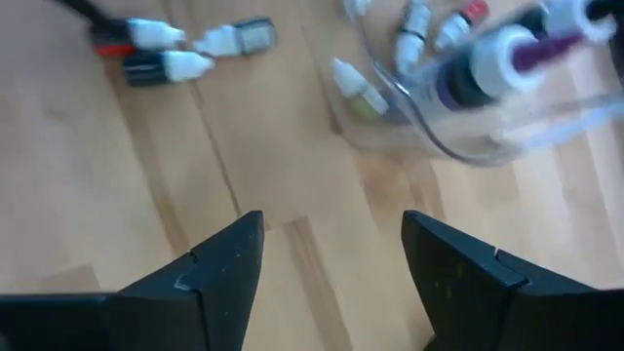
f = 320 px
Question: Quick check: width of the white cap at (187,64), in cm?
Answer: Somewhere near 1.6 cm.

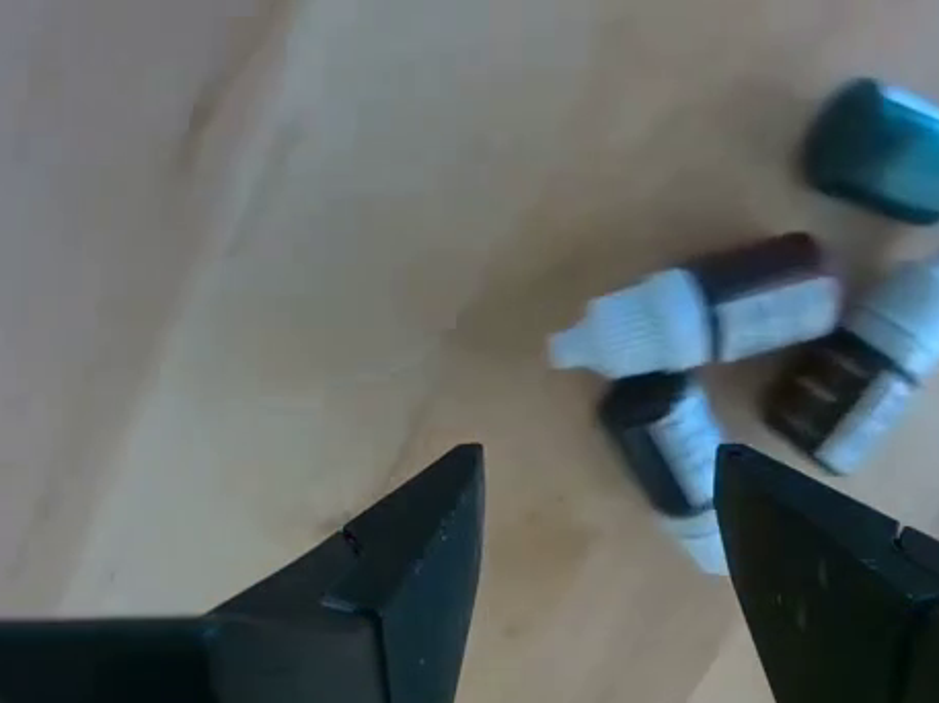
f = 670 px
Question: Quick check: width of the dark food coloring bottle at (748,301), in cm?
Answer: Somewhere near 1.7 cm.

